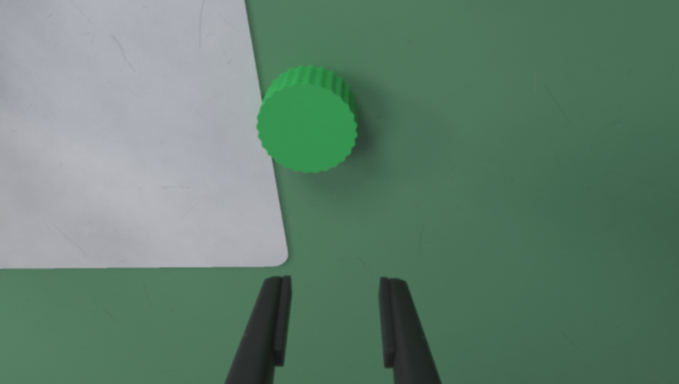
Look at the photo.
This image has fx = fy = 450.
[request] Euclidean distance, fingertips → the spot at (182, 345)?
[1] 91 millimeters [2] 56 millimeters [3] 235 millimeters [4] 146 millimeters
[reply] [3]
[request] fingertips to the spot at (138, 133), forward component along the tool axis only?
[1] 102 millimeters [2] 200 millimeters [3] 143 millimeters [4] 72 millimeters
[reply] [1]
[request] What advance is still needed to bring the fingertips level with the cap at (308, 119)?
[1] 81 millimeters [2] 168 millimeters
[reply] [1]
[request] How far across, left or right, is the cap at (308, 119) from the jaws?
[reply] left: 12 millimeters
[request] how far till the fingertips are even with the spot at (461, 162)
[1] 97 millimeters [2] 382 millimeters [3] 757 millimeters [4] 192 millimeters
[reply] [1]
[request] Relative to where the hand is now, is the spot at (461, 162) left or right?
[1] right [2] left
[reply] [1]
